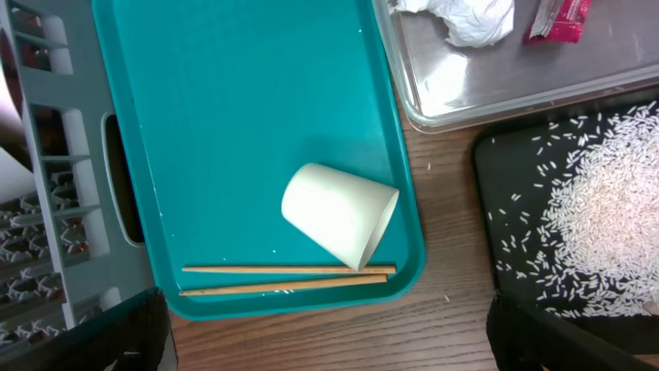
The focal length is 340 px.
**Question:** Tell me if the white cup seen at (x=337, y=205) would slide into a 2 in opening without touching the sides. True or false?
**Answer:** false

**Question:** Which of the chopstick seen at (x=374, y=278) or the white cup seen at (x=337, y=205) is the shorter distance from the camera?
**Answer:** white cup

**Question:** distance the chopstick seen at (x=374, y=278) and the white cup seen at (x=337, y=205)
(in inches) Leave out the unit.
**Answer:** 3.7

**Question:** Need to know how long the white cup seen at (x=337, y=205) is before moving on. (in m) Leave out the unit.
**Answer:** 0.100

